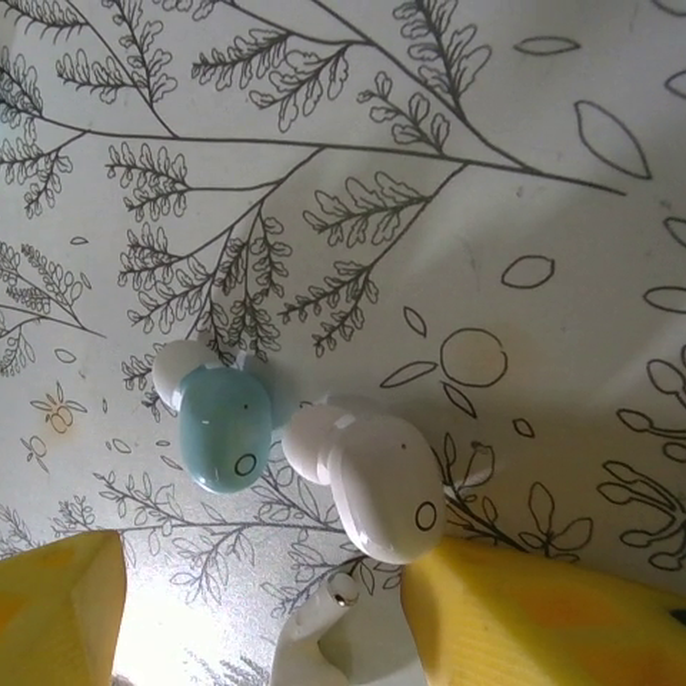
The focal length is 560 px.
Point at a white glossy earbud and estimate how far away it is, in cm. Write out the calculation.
Location: (383, 493)
Endpoints: (319, 403), (433, 545)
Size in pixels = √((433 − 319)² + (545 − 403)²) = 182 px
Actual size ≈ 2.6 cm
Distance from the camera = focal length × actual size / size in pixels = 560 × 2.6 / 182 = 8.0 cm
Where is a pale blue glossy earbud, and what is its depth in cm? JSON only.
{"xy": [226, 429], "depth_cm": 8.9}
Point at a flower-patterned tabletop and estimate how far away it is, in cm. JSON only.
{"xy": [486, 172], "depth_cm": 7.1}
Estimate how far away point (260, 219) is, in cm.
8.9
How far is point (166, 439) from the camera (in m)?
0.12
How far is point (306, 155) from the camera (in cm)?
8.2
